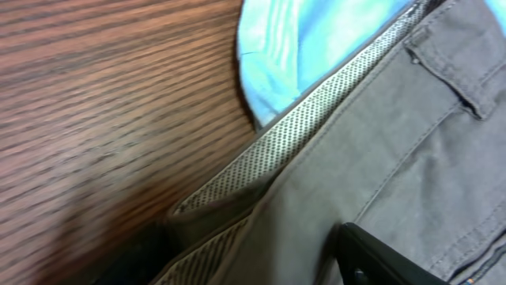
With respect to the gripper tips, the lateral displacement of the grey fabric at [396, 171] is 6.2 cm right.
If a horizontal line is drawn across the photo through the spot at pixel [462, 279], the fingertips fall above it.
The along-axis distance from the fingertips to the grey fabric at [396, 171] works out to 2.2 cm.
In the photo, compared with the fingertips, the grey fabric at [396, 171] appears higher.
